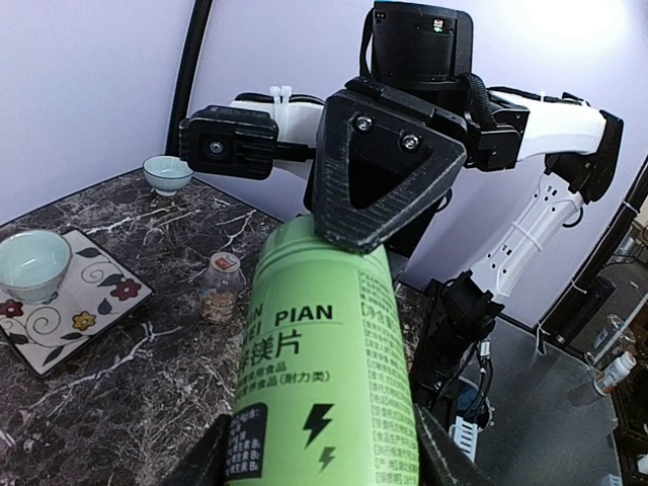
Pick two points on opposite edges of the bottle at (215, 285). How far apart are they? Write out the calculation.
Real size: about 4.5 cm
Edges: (204, 282), (237, 293)
Apparent size = sqrt((237 - 204)^2 + (293 - 282)^2) = 35 px
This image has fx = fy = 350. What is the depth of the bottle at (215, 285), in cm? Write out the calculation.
Depth = focal length * real size / apparent size = 350 * 4.5 / 35 = 45.0 cm
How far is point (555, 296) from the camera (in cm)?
63.1
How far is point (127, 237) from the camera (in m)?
0.540
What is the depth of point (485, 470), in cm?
36.3
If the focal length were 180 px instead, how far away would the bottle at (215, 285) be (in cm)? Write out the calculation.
Depth = focal length * real size / apparent size = 180 * 4.5 / 35 = 23.1 cm
